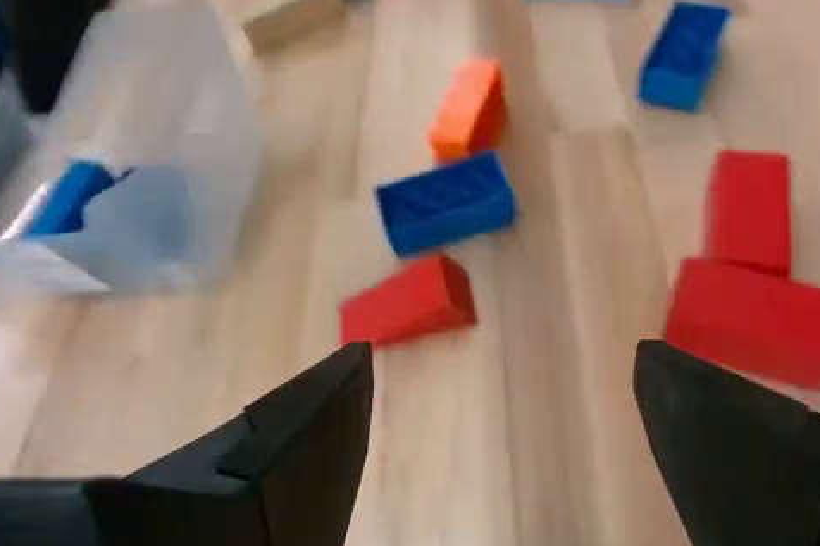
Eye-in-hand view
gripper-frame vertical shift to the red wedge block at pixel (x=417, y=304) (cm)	down: 4.1
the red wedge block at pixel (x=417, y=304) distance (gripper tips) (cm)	13.8
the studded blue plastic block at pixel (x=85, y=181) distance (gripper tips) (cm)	28.5
